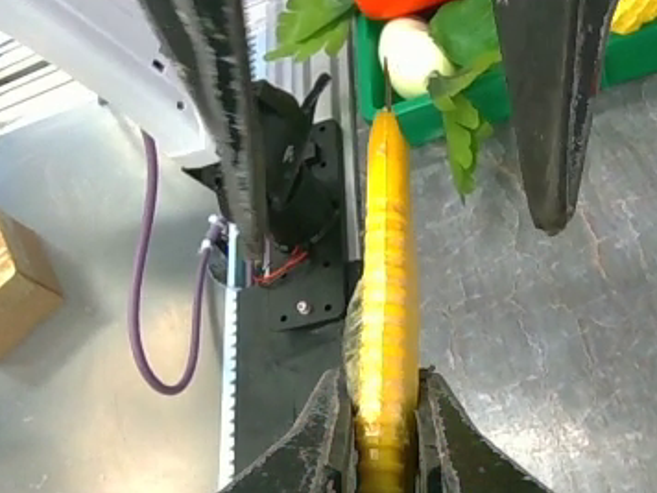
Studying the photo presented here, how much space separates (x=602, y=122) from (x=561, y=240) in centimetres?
10.4

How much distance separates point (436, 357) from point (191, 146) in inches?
8.87

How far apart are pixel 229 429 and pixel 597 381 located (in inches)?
11.24

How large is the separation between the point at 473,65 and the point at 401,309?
0.434 meters

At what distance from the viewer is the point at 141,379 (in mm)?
642

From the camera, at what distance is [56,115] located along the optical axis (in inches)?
34.93

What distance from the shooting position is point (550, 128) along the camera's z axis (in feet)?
0.466

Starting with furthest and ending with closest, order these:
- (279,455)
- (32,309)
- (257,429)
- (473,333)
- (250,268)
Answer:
1. (32,309)
2. (250,268)
3. (257,429)
4. (473,333)
5. (279,455)

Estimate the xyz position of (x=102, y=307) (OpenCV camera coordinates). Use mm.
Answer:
(-213, 59, 704)

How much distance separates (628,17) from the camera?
1.589 ft

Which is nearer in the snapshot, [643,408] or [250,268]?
[643,408]

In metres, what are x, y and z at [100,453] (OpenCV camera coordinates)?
(-0.194, 0.177, 0.625)

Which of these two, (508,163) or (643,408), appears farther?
(508,163)

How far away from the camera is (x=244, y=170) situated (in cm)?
15.2

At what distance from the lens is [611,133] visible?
538 mm

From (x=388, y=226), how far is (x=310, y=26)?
21.28 inches

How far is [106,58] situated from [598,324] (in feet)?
1.165

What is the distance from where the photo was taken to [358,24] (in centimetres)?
62.9

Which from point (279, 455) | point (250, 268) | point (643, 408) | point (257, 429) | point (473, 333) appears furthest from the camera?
point (250, 268)

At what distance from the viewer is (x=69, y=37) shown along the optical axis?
0.430 m

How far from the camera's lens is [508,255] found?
1.746 feet

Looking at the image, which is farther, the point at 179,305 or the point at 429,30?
the point at 179,305

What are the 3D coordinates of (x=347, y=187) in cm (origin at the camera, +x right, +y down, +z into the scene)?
(1.8, -5.0, 62.7)
